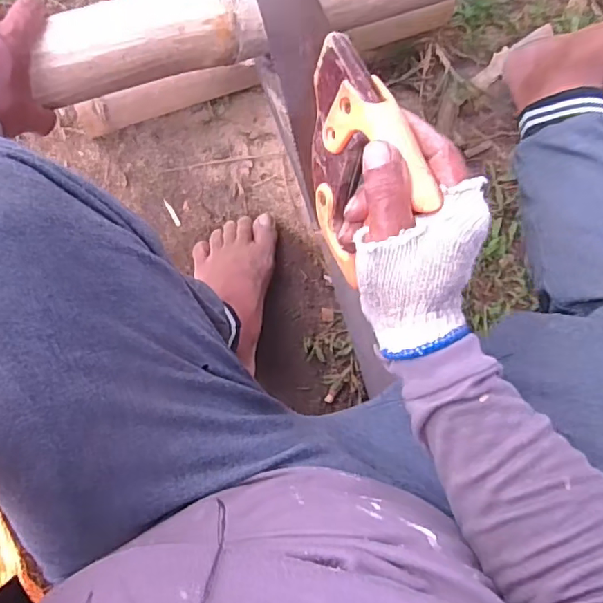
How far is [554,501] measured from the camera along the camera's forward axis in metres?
0.329

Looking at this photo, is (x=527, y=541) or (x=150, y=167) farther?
(x=150, y=167)

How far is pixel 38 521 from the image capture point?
298 mm

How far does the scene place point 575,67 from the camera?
25.71 inches

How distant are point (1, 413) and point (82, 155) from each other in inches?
18.34

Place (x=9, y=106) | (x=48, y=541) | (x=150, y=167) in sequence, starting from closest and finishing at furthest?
(x=48, y=541), (x=9, y=106), (x=150, y=167)

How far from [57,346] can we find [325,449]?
0.223 m

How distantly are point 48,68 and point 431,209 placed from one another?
1.119ft

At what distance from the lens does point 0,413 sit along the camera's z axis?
0.246 m

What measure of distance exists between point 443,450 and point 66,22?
0.461m

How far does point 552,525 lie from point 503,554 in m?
0.037

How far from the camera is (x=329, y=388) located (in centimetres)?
68.7

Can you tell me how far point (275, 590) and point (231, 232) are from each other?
0.479m

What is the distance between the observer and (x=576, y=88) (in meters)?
0.653

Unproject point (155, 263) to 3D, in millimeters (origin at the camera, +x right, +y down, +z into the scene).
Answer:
(-91, -22, 310)

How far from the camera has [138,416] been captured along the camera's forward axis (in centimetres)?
29.3

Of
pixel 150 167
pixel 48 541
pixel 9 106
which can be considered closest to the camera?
pixel 48 541

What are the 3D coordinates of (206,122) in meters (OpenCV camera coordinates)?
(-0.129, -0.229, 0.673)

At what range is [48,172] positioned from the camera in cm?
26.0

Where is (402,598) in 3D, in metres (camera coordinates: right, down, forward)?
(0.046, 0.146, 0.267)

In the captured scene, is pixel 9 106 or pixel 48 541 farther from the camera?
pixel 9 106

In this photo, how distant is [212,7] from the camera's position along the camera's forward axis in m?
0.470
